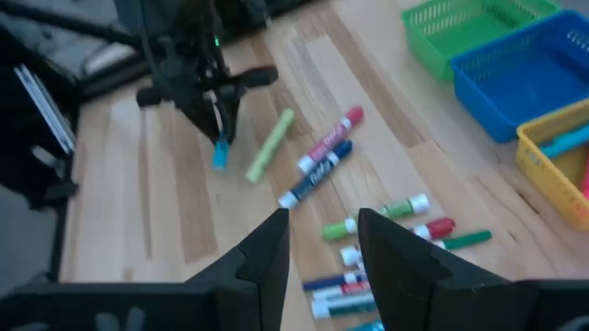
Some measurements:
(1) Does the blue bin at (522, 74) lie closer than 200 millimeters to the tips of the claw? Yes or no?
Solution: No.
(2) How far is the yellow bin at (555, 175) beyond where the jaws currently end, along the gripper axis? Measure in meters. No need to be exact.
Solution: The yellow bin at (555, 175): 0.15 meters.
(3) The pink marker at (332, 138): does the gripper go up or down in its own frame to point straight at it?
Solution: In the gripper's own frame, the vertical direction toward the pink marker at (332, 138) is down.
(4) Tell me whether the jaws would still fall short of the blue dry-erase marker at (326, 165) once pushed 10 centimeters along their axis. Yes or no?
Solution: Yes.
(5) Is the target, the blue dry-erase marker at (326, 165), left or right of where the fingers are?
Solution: Right, that's it.
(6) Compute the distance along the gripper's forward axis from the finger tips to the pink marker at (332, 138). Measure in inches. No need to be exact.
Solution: Close to 11 inches.
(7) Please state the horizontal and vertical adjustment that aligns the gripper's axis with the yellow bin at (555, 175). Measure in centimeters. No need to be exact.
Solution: Aligning the claw with the yellow bin at (555, 175) in the tool frame takes 22 centimeters right and 5 centimeters down.
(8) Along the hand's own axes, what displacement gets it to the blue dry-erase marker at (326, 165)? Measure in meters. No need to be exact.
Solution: The fingertips will meet the blue dry-erase marker at (326, 165) after a gripper-frame move of 0.03 meters right, 0.07 meters down and 0.25 meters forward.
